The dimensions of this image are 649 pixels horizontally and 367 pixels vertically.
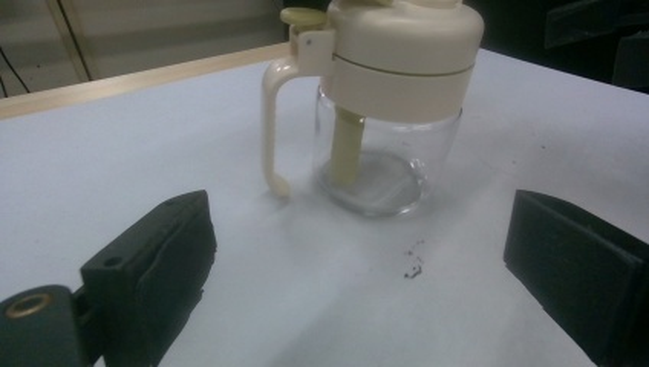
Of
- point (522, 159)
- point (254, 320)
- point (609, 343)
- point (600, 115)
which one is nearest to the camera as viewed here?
point (609, 343)

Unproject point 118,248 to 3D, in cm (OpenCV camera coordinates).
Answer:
(-3.9, 1.2, 6.2)

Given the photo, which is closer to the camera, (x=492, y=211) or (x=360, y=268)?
(x=360, y=268)

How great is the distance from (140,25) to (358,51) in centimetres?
143.3

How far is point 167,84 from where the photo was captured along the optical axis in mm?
334

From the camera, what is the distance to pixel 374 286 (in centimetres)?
17.3

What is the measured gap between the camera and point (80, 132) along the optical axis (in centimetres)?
25.9

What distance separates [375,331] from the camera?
0.507 ft

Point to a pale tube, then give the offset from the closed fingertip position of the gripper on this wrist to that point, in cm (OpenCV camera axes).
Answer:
[345, 144], offset (0.2, -2.9, 6.8)

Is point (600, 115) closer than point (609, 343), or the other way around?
point (609, 343)

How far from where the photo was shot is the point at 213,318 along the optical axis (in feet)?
0.503

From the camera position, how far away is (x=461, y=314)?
16.4 centimetres

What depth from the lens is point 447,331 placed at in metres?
0.156

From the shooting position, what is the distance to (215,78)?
35.3cm

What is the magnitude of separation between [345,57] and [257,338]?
0.441 feet

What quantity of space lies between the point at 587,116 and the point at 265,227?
1.173 feet

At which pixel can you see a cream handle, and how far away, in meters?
(273, 127), 0.184 meters

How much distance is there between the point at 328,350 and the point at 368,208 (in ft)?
0.285

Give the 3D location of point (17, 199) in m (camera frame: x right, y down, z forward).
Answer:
(-0.187, 0.010, 0.201)
